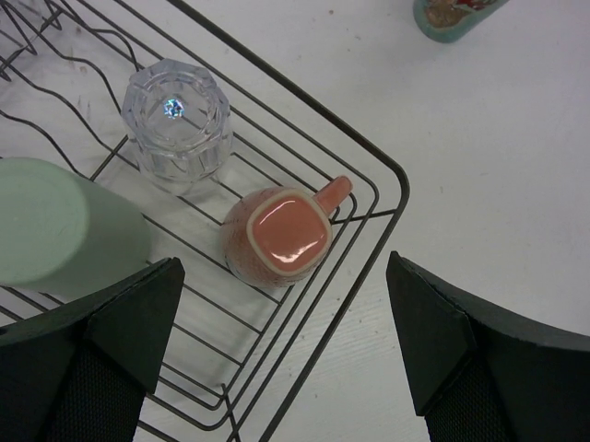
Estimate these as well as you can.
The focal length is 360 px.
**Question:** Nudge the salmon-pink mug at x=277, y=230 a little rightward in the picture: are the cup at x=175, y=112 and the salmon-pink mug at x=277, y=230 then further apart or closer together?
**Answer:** Further apart.

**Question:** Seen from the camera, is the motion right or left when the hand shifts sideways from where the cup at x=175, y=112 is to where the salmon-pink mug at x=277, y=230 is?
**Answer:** Right.

